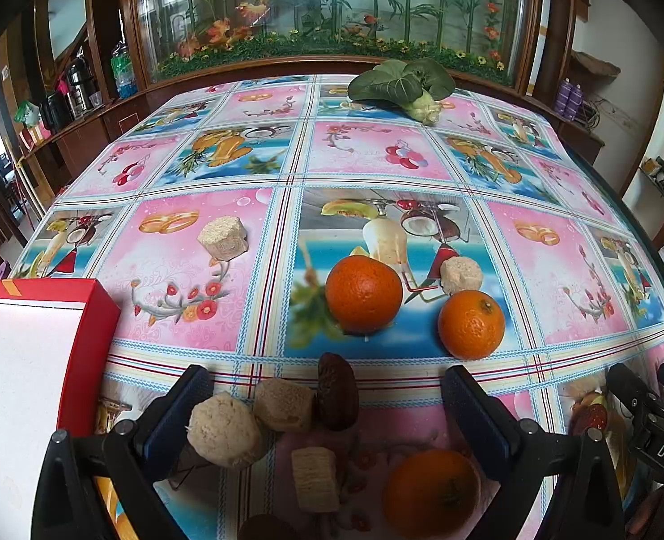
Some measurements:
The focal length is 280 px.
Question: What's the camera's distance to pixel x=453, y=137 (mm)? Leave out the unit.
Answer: 286

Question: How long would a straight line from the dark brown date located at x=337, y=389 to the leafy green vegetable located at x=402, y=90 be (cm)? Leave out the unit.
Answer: 34.4

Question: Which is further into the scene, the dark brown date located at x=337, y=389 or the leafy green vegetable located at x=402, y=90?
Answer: leafy green vegetable

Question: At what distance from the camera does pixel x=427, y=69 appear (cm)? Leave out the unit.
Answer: 28.4

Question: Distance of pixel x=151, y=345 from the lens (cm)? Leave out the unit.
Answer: 11.5

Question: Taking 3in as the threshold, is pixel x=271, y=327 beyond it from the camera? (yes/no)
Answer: yes

